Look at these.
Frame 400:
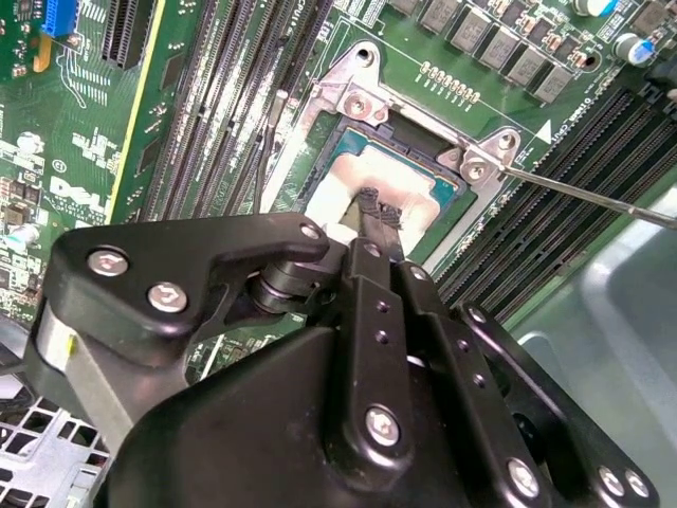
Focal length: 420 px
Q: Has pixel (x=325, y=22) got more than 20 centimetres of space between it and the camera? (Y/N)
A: N
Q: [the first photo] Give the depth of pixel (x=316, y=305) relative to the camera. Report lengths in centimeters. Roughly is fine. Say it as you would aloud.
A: Eleven centimetres
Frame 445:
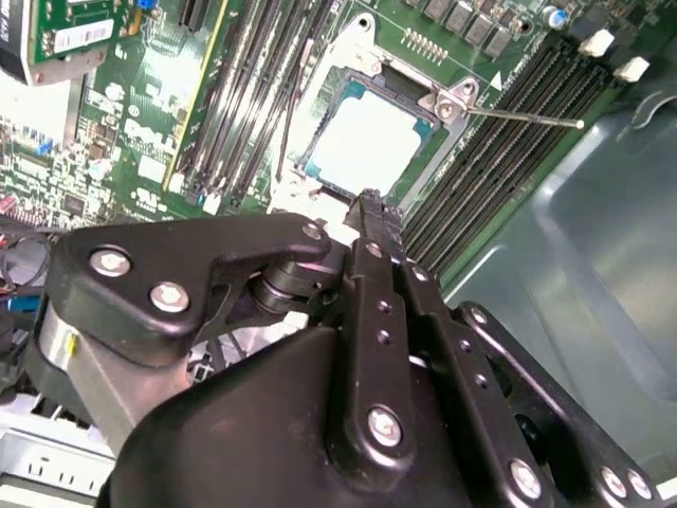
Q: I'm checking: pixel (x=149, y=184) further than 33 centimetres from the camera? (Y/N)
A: N
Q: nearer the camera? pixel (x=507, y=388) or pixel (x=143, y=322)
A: Pixel (x=143, y=322)
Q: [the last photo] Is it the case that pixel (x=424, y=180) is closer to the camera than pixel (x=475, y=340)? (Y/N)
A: N
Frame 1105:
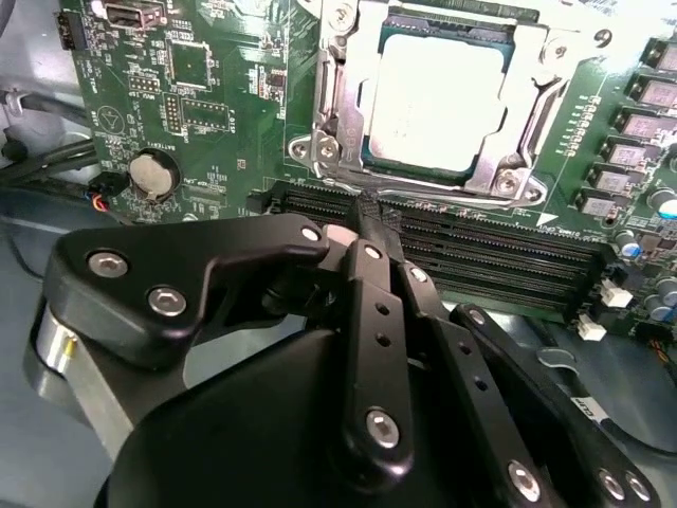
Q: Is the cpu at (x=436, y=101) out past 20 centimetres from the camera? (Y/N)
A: N
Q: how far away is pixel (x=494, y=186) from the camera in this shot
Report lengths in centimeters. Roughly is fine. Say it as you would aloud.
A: Sixteen centimetres
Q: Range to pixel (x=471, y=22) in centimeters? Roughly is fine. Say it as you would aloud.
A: Thirteen centimetres
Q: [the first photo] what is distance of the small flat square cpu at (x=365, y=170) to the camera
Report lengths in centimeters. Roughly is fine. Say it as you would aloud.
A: Fourteen centimetres
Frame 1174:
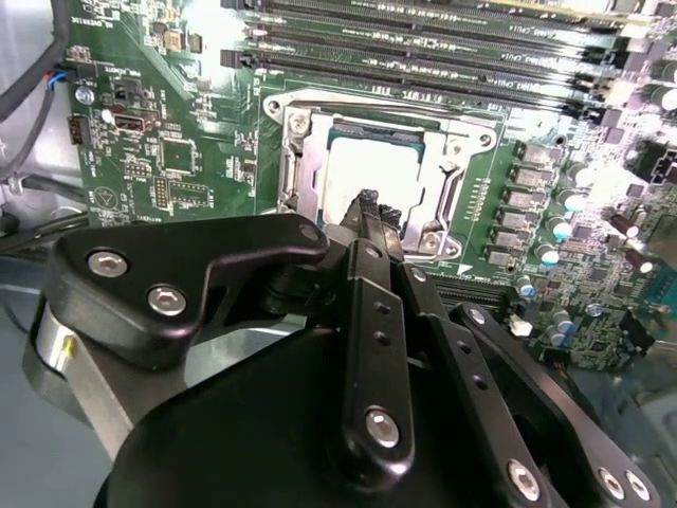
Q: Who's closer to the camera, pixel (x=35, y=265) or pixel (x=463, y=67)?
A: Pixel (x=463, y=67)
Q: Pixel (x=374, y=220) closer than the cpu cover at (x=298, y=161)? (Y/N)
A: Y
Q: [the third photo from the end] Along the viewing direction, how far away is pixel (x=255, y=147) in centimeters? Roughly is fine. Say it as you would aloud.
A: Twenty-one centimetres
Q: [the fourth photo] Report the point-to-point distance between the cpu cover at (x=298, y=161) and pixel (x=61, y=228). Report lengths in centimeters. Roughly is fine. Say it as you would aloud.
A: Fifteen centimetres
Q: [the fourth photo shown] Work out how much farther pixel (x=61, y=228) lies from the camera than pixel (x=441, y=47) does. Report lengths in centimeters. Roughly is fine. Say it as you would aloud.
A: Seven centimetres
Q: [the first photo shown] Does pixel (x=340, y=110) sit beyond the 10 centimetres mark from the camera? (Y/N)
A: Y
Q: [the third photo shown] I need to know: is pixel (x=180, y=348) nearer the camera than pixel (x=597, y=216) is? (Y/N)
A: Y
